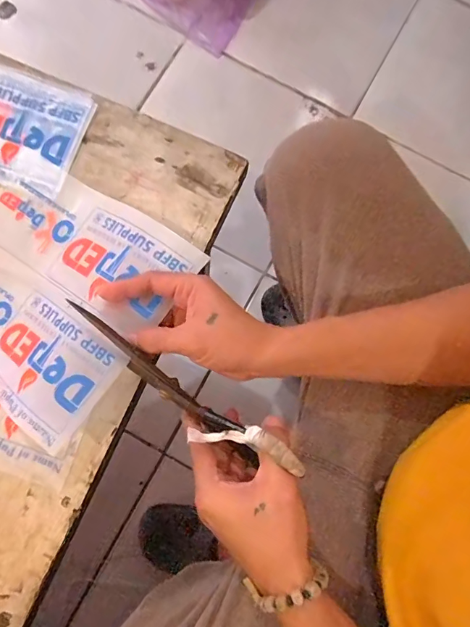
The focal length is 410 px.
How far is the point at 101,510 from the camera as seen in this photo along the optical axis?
683 millimetres

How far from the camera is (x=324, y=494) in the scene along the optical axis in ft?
1.178

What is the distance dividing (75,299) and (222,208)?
0.174 m

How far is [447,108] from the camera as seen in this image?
131.5 centimetres

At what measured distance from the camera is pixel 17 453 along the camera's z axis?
1.170 feet

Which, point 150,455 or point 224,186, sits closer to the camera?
point 224,186

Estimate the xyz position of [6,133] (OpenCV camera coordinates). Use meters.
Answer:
(-0.239, -0.182, 0.439)

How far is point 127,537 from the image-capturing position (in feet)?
2.227

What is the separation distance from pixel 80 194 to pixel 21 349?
16.8 cm

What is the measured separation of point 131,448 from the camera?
28.29 inches

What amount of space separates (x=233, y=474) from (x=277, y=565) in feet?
0.314

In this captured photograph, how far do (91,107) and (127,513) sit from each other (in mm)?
624

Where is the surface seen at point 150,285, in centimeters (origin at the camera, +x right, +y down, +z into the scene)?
(-7.4, -2.0, 35.3)

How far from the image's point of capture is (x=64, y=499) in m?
0.346

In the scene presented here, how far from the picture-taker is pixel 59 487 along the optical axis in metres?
0.349

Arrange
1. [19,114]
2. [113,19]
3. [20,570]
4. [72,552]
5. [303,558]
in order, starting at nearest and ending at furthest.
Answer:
[303,558] < [20,570] < [19,114] < [72,552] < [113,19]

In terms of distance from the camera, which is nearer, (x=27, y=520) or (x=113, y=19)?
(x=27, y=520)

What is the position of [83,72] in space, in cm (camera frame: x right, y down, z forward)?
(-34.3, -52.2, 96.9)

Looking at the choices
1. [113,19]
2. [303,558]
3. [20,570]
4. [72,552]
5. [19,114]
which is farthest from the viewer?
[113,19]

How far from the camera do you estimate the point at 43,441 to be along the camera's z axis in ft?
1.062

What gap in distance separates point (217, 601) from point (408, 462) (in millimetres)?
205

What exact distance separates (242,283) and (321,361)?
494mm

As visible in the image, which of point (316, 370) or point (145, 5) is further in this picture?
point (145, 5)
